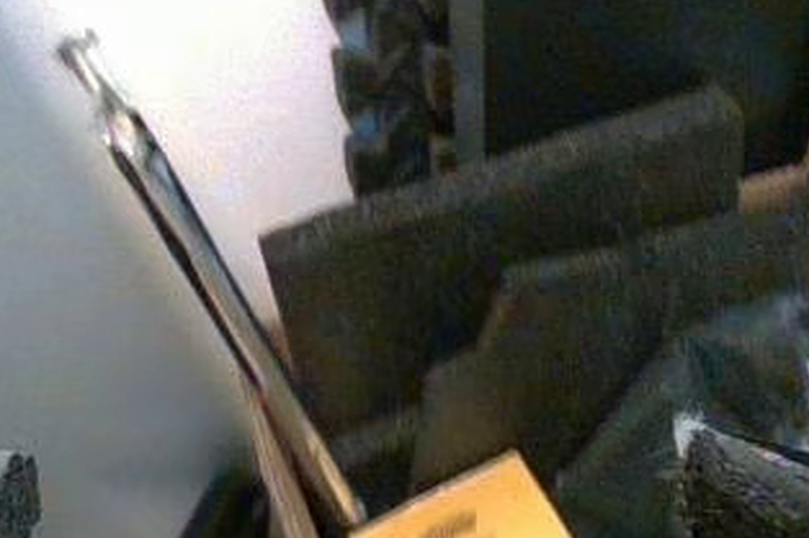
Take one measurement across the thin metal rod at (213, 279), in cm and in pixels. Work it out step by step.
Actual span ~ 27.8 cm
Endpoints: (67, 38), (360, 523)
Span in pixels = sqrt((360 - 67)**2 + (523 - 38)**2) = 567 px
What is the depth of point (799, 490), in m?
0.082
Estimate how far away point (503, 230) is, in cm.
50.4
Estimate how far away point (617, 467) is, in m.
0.540
